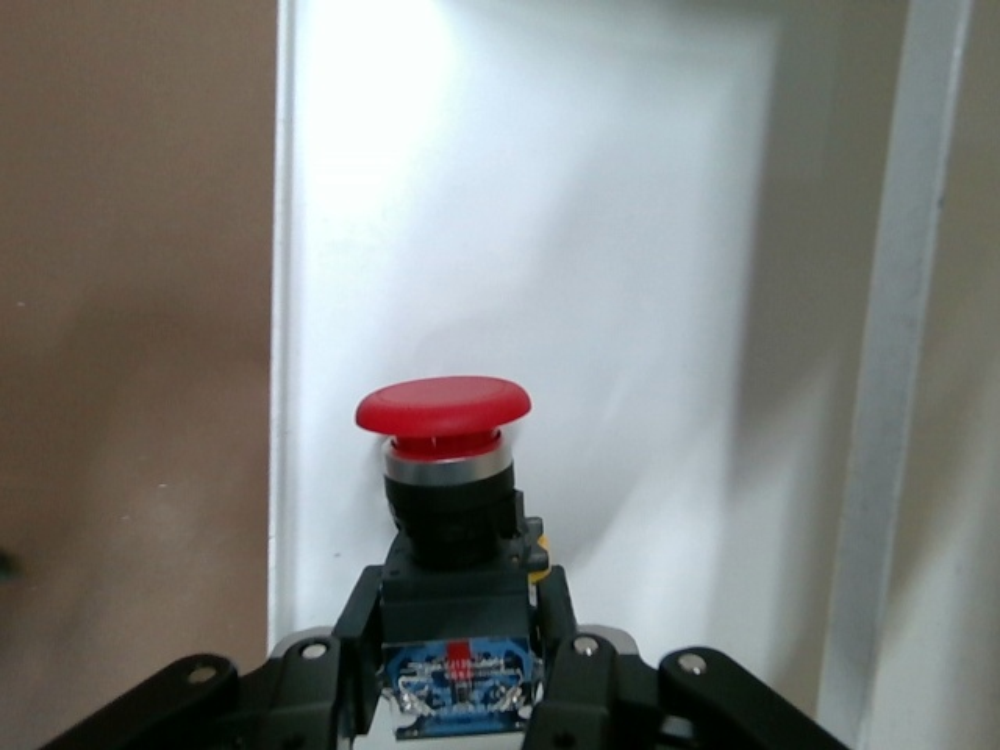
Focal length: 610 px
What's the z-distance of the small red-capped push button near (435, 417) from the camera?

127 mm.

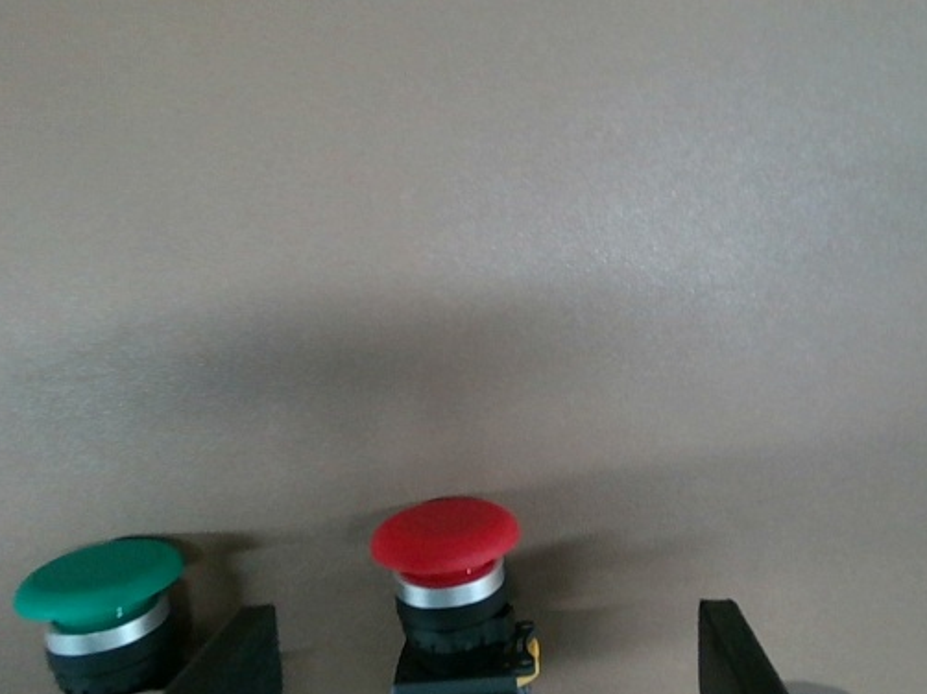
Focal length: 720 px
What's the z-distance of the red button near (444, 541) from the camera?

181 mm.

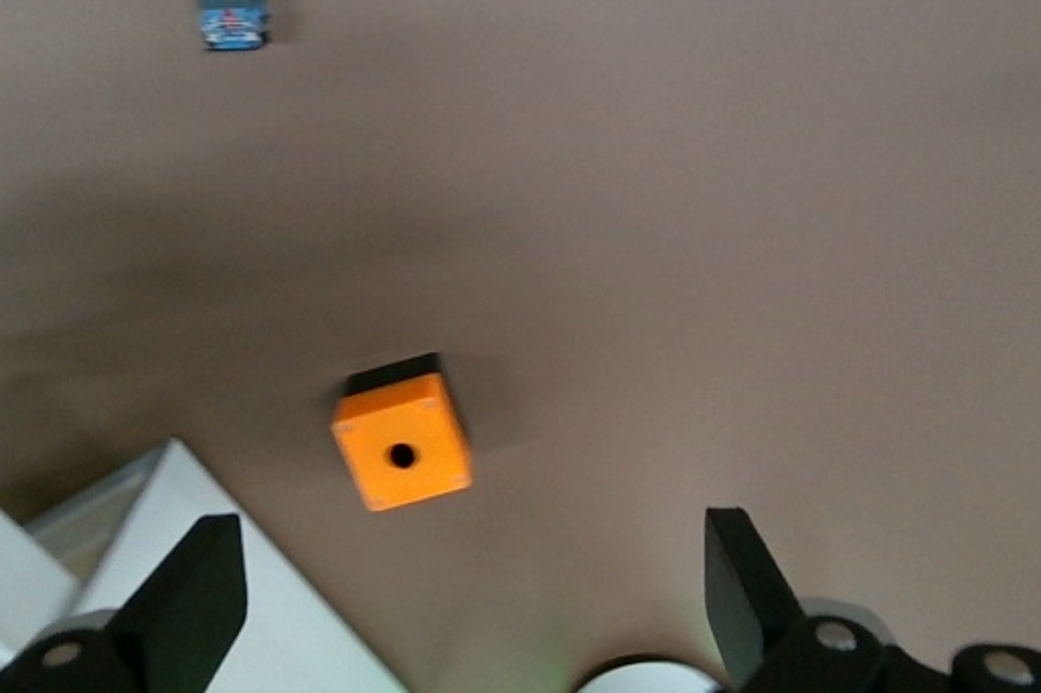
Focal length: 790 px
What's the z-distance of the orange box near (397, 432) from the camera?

527 mm.

